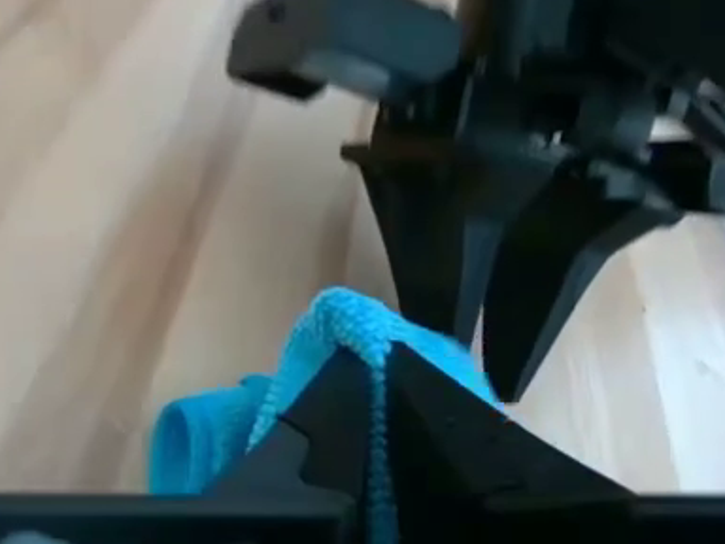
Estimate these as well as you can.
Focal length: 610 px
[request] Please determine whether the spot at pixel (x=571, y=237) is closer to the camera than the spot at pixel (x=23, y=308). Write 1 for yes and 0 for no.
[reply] 0
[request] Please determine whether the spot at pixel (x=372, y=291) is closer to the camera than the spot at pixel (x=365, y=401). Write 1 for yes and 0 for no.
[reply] 0
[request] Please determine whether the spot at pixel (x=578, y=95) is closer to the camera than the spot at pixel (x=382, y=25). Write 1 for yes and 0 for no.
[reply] 0
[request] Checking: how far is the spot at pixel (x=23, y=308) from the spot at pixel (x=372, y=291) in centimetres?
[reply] Approx. 10.8 centimetres.
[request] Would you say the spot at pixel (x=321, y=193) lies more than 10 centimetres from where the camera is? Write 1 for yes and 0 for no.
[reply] 1
